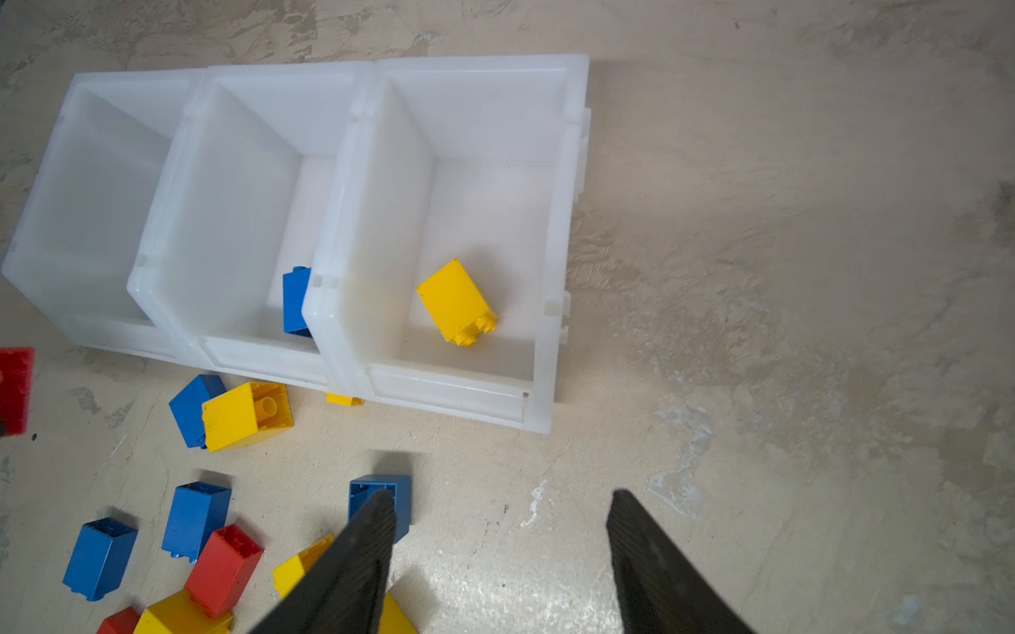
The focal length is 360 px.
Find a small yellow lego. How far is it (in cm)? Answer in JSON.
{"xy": [463, 315], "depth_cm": 21.3}
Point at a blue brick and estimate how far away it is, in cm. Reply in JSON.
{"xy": [206, 386], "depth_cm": 26.3}
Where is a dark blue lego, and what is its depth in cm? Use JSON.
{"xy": [103, 547], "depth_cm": 25.4}
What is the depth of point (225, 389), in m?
0.28
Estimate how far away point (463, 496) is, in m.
0.23
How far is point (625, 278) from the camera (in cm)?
23.3
